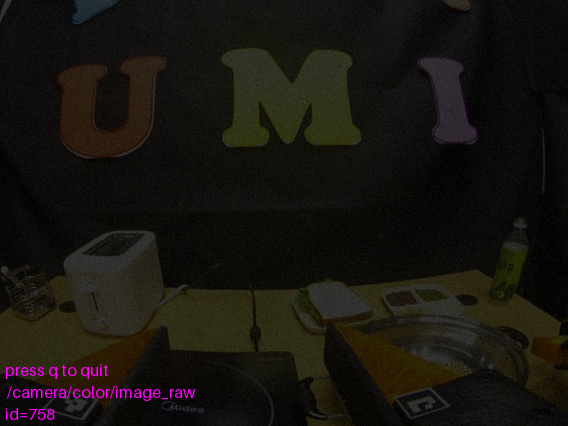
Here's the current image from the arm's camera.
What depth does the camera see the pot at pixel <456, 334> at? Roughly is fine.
37 centimeters
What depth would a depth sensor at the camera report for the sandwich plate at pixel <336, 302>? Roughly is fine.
53 centimeters
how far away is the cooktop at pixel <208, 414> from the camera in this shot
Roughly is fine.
25 centimeters
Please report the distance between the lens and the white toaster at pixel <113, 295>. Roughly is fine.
40 centimeters
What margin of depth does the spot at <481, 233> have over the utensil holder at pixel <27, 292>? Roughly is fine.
35 centimeters
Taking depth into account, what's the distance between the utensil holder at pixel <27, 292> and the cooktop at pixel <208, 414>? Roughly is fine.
41 centimeters
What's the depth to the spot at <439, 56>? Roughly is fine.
71 centimeters
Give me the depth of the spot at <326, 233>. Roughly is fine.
75 centimeters
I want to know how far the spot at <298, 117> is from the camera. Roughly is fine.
72 centimeters
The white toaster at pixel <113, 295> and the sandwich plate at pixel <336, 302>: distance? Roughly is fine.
38 centimeters
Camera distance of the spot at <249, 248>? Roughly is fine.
73 centimeters
